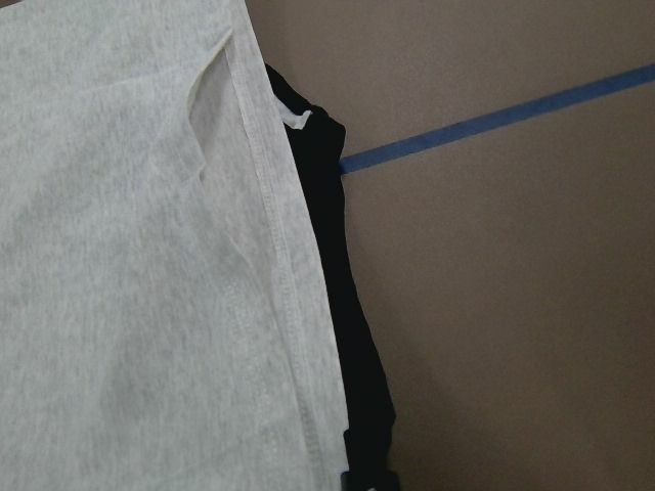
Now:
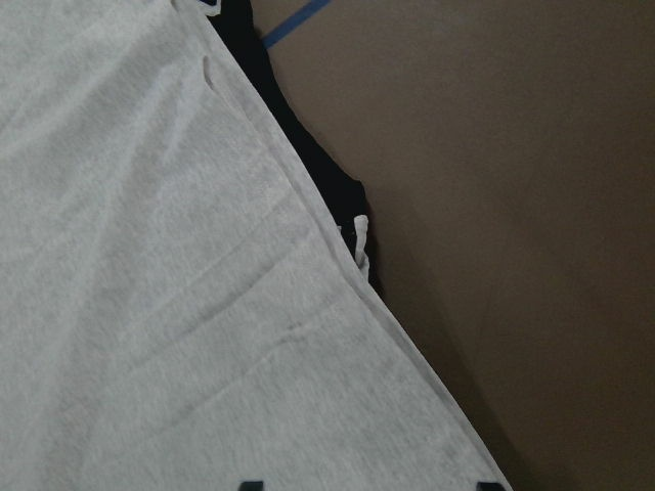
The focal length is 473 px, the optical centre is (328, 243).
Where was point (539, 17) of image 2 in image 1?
out of view
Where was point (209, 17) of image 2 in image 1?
[287, 128]
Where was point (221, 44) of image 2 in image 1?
[289, 166]
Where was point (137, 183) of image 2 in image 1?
[125, 294]
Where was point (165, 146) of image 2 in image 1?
[177, 260]
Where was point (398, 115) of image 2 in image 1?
[483, 342]
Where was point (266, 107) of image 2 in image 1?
[321, 264]
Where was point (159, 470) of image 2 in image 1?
out of view
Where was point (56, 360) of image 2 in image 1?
out of view
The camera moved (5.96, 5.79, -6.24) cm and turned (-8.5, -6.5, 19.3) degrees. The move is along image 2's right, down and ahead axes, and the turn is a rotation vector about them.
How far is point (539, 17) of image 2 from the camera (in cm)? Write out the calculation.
Same point in image 1: out of view, so can't triangulate
Depth ≈ 25.4 cm
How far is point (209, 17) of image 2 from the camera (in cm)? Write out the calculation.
Same point in image 1: (287, 128)
Lens distortion: small
Without the rotation = (287, 128) rotated by (8.5, 6.5, -19.3) degrees = (290, 65)
Parallax in x = 290 − 209 = 81 px
Pixels from centre = 290 − 328 = -38 px
Depth = (focal length × move right − pixels from centre × move ahead) ÷ parallax = (473 × 5.96 − (-38) × (-6.24)) ÷ 81 = (2819.08 − 237.12) ÷ 81 = 2581.96 ÷ 81 = 31.9 cm
